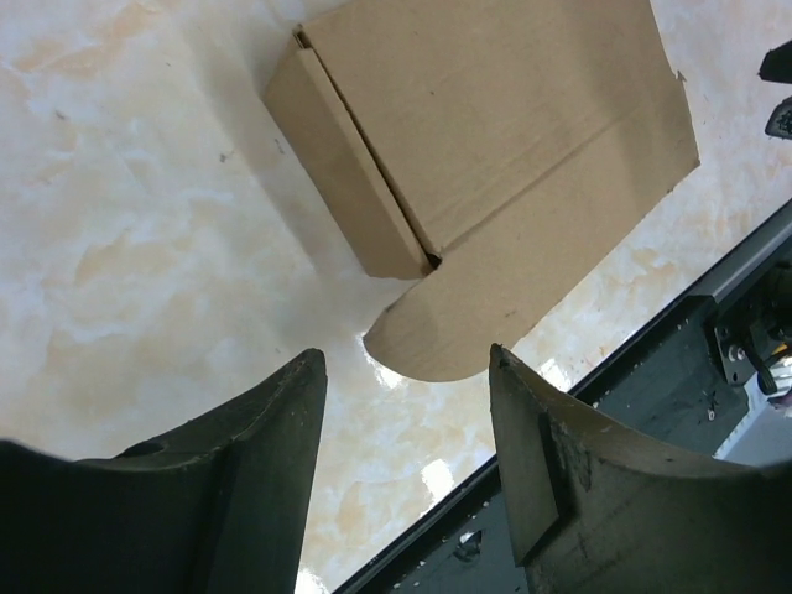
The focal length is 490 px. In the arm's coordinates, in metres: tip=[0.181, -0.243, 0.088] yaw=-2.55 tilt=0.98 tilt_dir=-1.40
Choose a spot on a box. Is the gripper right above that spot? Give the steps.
Box: at (483, 141)
Where the gripper would land: (368, 351)
Error right in the image: about 0.046 m
Error up in the image: about 0.079 m
Image right, in the arm's axes = (cos(yaw), sin(yaw)) = (cos(-2.55), sin(-2.55)) = (-0.830, -0.558)
Image up, in the arm's axes = (-sin(yaw), cos(yaw)) = (0.558, -0.830)
Move = error right * image right + error up * image up = 0.046 * (-0.830, -0.558) + 0.079 * (0.558, -0.830) = (0.006, -0.091) m
New position = tip + move = (0.181, -0.243) + (0.006, -0.091) = (0.187, -0.334) m
Length of the move = sqrt(0.006^2 + (-0.091)^2) = 0.091 m
Lined up (within 0.02 m)? 0.091 >= 0.02, so no
